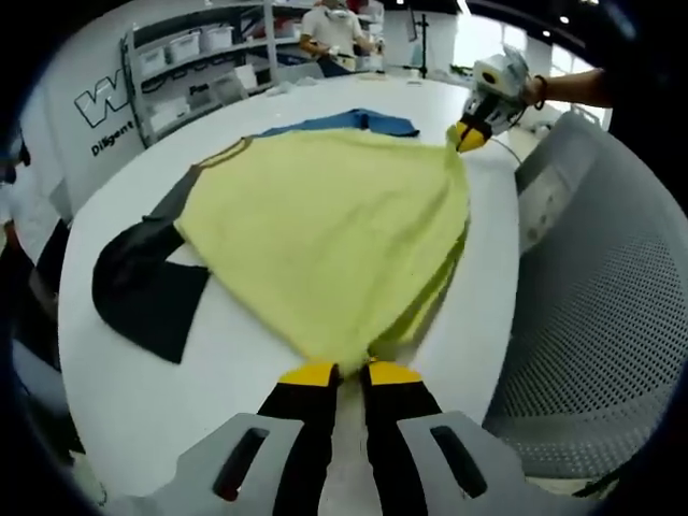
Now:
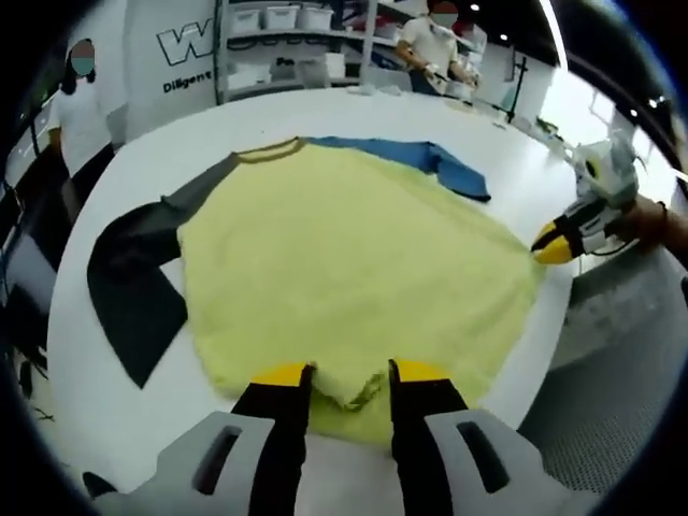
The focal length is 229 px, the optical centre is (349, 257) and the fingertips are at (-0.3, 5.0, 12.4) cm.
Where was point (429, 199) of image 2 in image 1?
[369, 145]
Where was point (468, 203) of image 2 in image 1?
[401, 140]
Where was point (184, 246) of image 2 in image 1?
[185, 231]
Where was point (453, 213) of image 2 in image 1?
[391, 148]
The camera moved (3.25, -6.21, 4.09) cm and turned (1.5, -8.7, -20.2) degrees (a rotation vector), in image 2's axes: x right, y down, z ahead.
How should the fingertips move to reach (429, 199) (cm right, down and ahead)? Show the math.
Same point in image 1: (369, 145)
Lens distortion: too large to triangulate
Depth by eye ≈ 27.5 cm
Right of the camera ≈ 10.3 cm
Down from the camera ≈ -7.5 cm
Offset = (right, down, depth) − fingertips = (10.3, -7.5, 27.5) − (-0.3, 5.0, 12.4) = (10.6, -12.5, 15.1) cm
Between the fingers? no
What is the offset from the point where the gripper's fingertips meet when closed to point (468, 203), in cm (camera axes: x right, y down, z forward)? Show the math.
Same point in image 1: (401, 140)
Lens distortion: too large to triangulate
Depth by eye ≈ 28.0 cm
Right of the camera ≈ 16.5 cm
Down from the camera ≈ -7.5 cm
Offset = (right, down, depth) − fingertips = (16.5, -7.5, 28.0) − (-0.3, 5.0, 12.4) = (16.8, -12.5, 15.6) cm
Between the fingers? no
